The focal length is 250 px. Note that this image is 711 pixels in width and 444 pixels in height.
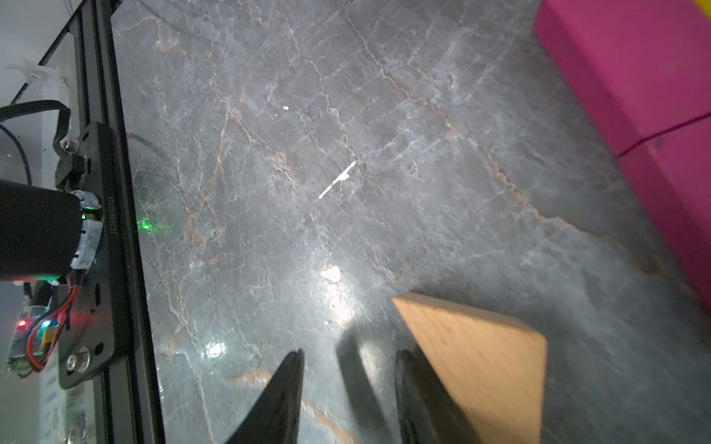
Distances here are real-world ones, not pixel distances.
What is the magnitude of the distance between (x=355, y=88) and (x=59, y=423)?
293mm

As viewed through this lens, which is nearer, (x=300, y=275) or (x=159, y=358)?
(x=300, y=275)

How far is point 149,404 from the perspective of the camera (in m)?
0.152

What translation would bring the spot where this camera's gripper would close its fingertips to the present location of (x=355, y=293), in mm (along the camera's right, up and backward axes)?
(3, 20, -19)

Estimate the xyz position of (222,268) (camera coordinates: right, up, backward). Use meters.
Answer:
(-0.075, -0.027, -0.149)

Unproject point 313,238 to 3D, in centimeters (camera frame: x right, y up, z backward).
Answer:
(-1.7, -0.9, -12.8)

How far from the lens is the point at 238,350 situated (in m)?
0.134

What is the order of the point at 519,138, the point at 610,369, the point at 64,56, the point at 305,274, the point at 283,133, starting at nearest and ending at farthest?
the point at 610,369 → the point at 519,138 → the point at 305,274 → the point at 283,133 → the point at 64,56

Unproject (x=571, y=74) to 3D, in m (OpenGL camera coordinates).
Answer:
(0.082, 0.050, -0.091)

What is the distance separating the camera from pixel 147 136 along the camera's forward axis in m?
0.207

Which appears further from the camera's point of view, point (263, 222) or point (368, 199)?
point (263, 222)

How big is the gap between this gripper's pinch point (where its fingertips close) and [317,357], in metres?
0.027

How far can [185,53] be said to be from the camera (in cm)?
20.6

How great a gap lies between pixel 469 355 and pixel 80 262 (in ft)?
0.826

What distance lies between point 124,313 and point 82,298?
4.4 cm

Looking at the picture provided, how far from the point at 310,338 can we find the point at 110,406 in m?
0.162

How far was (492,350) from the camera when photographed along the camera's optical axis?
0.066m

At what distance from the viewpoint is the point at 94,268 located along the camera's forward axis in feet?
0.602

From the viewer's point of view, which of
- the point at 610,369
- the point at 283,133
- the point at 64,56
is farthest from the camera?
the point at 64,56

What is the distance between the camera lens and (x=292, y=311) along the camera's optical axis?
0.412ft

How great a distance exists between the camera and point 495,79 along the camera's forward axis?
106mm

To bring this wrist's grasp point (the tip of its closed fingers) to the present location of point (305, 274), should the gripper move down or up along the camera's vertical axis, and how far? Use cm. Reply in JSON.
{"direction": "up", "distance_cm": 2.5}

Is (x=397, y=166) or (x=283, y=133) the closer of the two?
(x=397, y=166)

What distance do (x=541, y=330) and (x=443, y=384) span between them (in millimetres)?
42

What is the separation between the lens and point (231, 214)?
154 mm

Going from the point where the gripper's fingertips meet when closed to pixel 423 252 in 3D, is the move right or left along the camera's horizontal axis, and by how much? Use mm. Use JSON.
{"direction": "right", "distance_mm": 31}

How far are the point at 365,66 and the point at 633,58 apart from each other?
102mm
